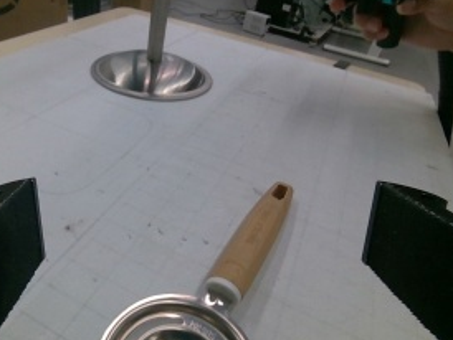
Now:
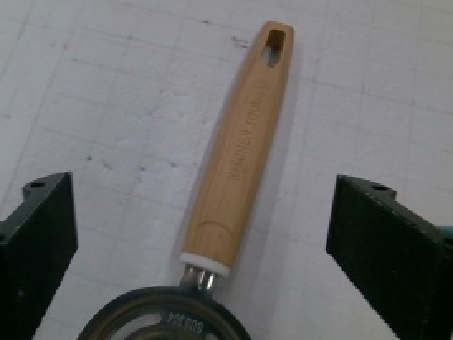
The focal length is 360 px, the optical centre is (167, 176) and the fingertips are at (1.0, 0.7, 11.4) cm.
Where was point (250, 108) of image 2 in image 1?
[263, 213]
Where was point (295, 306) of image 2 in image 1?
out of view
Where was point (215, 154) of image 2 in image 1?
[238, 231]
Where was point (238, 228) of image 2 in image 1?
[250, 271]
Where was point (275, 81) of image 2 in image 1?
[280, 206]
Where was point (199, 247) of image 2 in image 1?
[222, 273]
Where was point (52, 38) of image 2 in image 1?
[140, 163]
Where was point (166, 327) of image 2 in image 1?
[186, 331]
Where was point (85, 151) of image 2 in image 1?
[147, 220]
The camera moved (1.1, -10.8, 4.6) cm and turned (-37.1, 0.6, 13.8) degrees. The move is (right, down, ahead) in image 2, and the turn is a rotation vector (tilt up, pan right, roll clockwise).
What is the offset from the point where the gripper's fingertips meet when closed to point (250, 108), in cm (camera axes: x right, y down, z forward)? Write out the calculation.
Same point in image 1: (263, 213)
Lens distortion: small
With the camera's turn undone = (263, 213) rotated by (37.1, -0.6, -13.8) degrees = (251, -70)
Disparity in y = -70 - 108 = -178 px
Pixels from centre = -70 - 176 = -246 px
Depth = (focal length * move down - pixels from centre * move ahead) / disparity = (360 * (-10.8) - (-246) * 4.6) / (-178) = (-3888 - (-1131.6)) / (-178) = -2756.4 / (-178) = 15.5 cm
Right of the camera = (x - centre x) * depth / focal length = (250 - 167) * 15.5 / 360 = 3.6 cm
Down from the camera = (y - centre y) * depth / focal length = (108 - 176) * 15.5 / 360 = -2.9 cm
From the fingertips = (right, down, depth) - fingertips = (3.6, -2.9, 15.5) - (1.0, 0.7, 11.4) = (2.6, -3.6, 4.1) cm
Between the fingers? no
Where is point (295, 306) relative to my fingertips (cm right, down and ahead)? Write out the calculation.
Same point in image 1: out of view, so can't triangulate
Estimated depth ~ 14.9 cm
Right of the camera = (x - centre x) * depth / focal length = (295 - 167) * 14.9 / 360 = 5.3 cm
Down from the camera = (y - centre y) * depth / focal length = (306 - 176) * 14.9 / 360 = 5.4 cm
From the fingertips = (right, down, depth) - fingertips = (5.3, 5.4, 14.9) - (1.0, 0.7, 11.4) = (4.3, 4.7, 3.5) cm
Between the fingers? no
